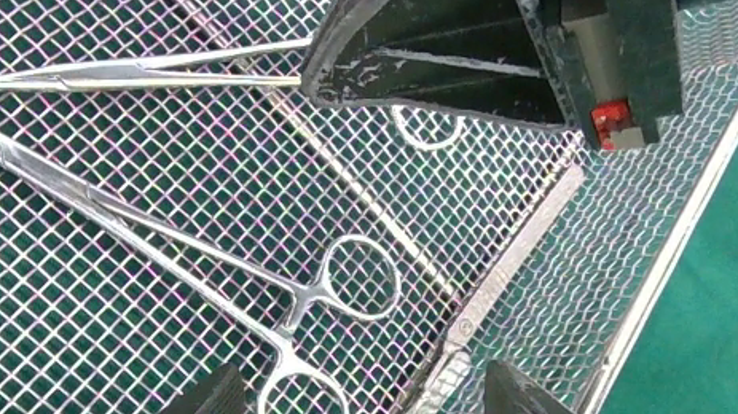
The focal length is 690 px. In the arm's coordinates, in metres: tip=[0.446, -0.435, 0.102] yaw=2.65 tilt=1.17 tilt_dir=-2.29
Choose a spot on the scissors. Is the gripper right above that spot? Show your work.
Scissors: pixel (2, 150)
Where the gripper would land: (253, 402)
Gap right in the picture ≈ -0.076 m
Gap up in the picture ≈ 0.064 m
Picture right, in the arm's axes = (cos(yaw), sin(yaw)) = (cos(2.65), sin(2.65)) = (-0.882, 0.472)
Picture up, in the arm's axes = (-sin(yaw), cos(yaw)) = (-0.472, -0.882)
Move = gap right × picture right + gap up × picture up = -0.076 × (-0.882, 0.472) + 0.064 × (-0.472, -0.882) = (0.037, -0.092) m
Goal = tip + move = (0.446, -0.435) + (0.037, -0.092) = (0.483, -0.527) m
Length of the move = √(0.037² + (-0.092)²) = 0.099 m
Lined up (within 0.02 m)? 0.099 ≥ 0.02, so no
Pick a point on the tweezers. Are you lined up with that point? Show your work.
Tweezers: pixel (152, 70)
Where the gripper would land: (253, 402)
Gap right in the picture ≈ -0.039 m
Gap up in the picture ≈ 0.098 m
Picture right, in the arm's axes = (cos(yaw), sin(yaw)) = (cos(2.65), sin(2.65)) = (-0.882, 0.472)
Picture up, in the arm's axes = (-sin(yaw), cos(yaw)) = (-0.472, -0.882)
Move = gap right × picture right + gap up × picture up = -0.039 × (-0.882, 0.472) + 0.098 × (-0.472, -0.882) = (-0.012, -0.105) m
Goal = tip + move = (0.446, -0.435) + (-0.012, -0.105) = (0.434, -0.540) m
Length of the move = √((-0.012)² + (-0.105)²) = 0.106 m
Lined up (within 0.02 m)? 0.106 ≥ 0.02, so no
